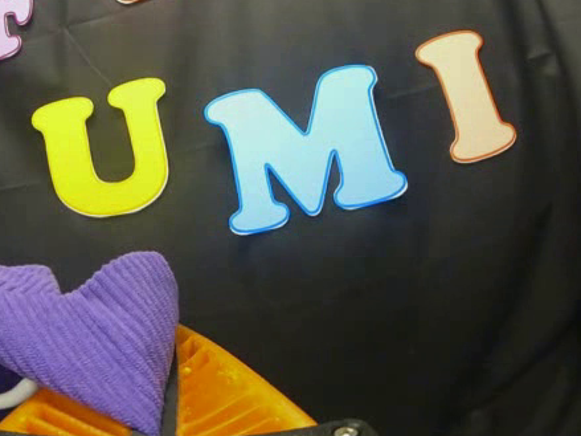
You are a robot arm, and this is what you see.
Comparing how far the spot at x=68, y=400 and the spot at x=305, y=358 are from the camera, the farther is the spot at x=305, y=358.
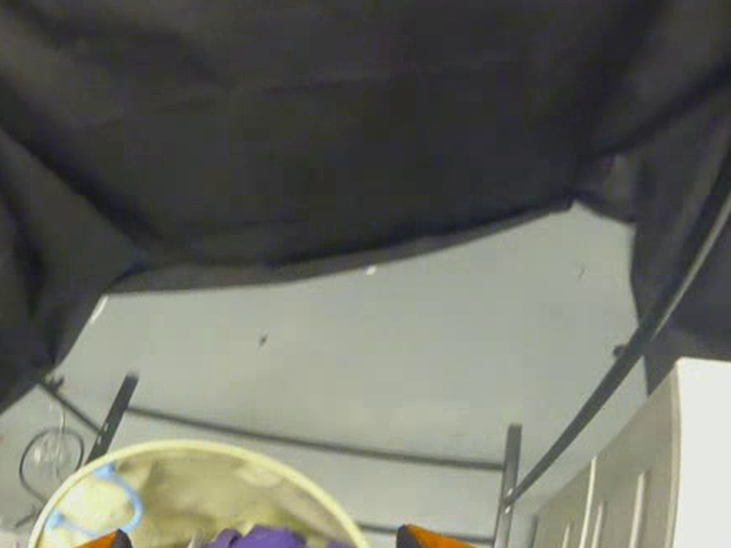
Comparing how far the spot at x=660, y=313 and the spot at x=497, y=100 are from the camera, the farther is the spot at x=497, y=100.
